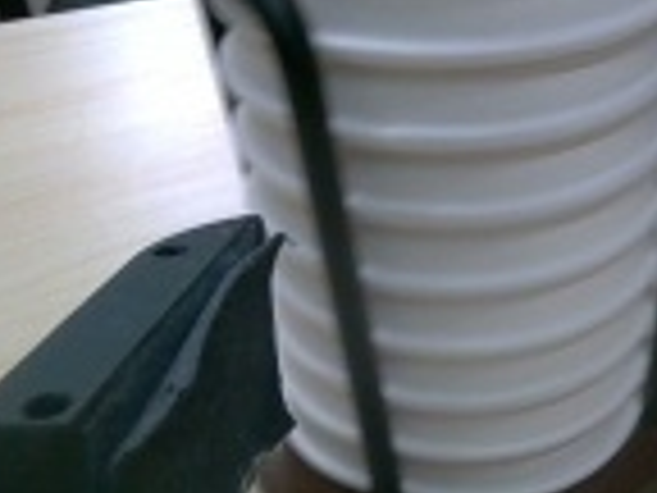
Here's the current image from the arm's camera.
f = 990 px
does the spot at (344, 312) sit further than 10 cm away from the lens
yes
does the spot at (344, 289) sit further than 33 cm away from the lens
no
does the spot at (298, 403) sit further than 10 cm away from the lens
yes
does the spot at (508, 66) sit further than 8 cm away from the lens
yes
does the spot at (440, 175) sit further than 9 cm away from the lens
yes
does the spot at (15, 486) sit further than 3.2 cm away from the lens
yes
